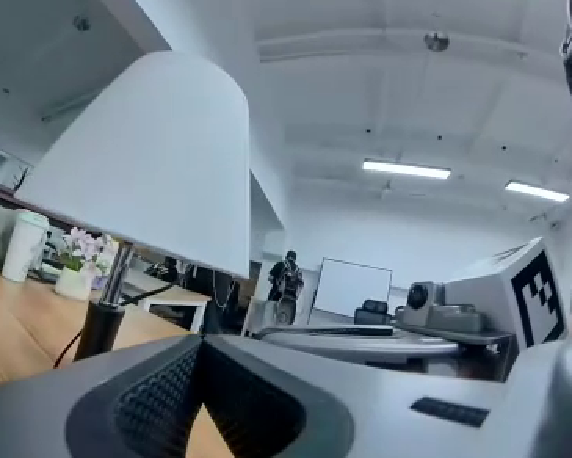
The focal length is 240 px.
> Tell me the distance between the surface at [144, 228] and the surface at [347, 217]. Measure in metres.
4.92 metres
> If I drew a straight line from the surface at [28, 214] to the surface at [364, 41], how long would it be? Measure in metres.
2.83 metres
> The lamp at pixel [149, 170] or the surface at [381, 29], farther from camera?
the surface at [381, 29]
